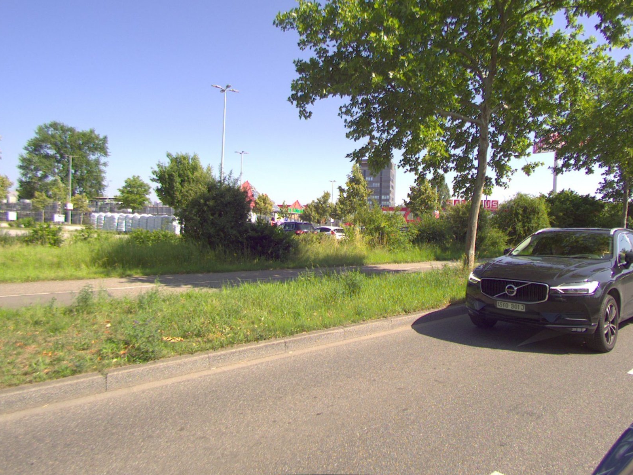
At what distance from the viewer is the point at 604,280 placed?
5022 mm

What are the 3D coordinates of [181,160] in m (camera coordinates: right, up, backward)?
(-11.79, 6.49, -34.53)

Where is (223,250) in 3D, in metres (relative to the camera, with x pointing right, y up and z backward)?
(-3.50, -0.47, -14.89)

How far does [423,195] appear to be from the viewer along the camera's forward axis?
3266cm

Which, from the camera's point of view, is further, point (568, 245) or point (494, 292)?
point (568, 245)

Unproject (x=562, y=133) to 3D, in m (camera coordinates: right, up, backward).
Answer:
(13.01, 5.31, -20.40)

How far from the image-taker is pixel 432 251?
20101 millimetres

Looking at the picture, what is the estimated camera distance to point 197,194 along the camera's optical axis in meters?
14.8

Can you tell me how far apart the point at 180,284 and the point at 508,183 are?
34.6 ft

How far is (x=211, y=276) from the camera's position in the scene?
11.6 meters

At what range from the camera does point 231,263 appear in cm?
1434

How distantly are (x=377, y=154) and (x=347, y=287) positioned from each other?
586 centimetres

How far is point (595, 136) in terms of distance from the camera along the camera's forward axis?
66.6ft

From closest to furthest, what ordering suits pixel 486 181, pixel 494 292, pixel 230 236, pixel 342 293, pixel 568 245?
pixel 494 292 < pixel 342 293 < pixel 568 245 < pixel 486 181 < pixel 230 236

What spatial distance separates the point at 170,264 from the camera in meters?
12.8

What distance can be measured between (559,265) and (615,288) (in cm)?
86

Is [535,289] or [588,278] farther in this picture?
[535,289]

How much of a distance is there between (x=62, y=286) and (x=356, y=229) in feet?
41.9

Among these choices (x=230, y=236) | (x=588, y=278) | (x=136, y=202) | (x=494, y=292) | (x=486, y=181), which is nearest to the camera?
(x=588, y=278)

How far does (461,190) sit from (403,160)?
8.07ft

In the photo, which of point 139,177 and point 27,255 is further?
point 139,177

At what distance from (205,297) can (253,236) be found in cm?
791

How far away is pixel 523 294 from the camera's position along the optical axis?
17.7ft
